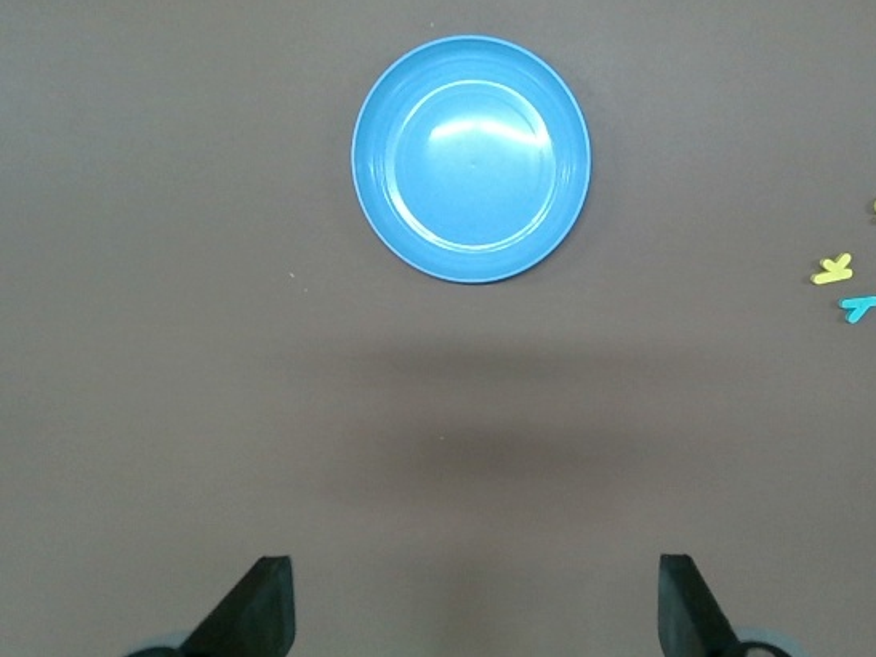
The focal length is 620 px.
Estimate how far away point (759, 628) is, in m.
0.619
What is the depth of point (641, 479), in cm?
58.9
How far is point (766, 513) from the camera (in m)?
0.594
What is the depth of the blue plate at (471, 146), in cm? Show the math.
True size ≈ 19.8 cm
Edges: (385, 72), (557, 245)
Size in the image = √((557 − 385)² + (245 − 72)²) = 244 px
Depth = focal length × true size / size in the image = 620 × 19.8 / 244 = 50.3 cm
